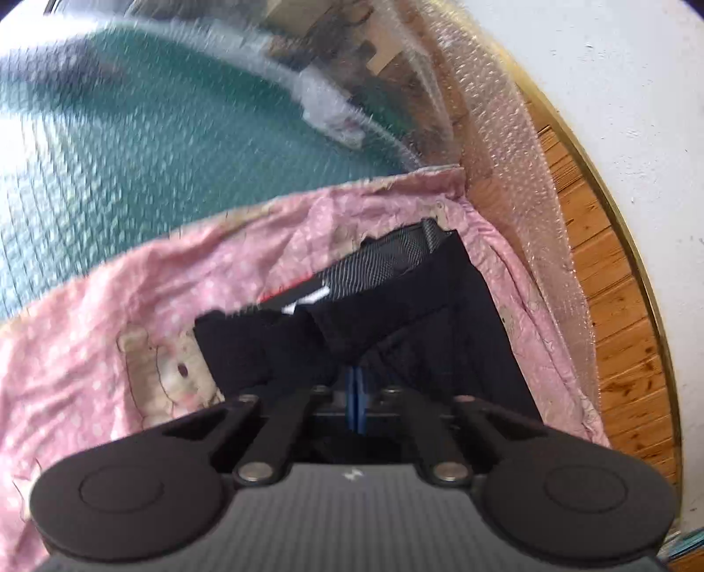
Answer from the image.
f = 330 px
> distance camera the pink bear-print sheet at <145, 317>
Roughly is fine.
14 centimetres
> What's the camera's distance to the surface at <615, 139>? Roughly is fine.
32 centimetres
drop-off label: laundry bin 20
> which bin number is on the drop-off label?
Bin 20
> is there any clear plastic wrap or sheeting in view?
Yes, there's clear textured plastic near the top.
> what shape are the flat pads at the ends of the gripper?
They're rounded, roughly oval discs.
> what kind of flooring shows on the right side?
It's wood-look flooring with plank lines.
> What's the depth of the surface at <124, 399> in this frame? Roughly is fine.
12 centimetres
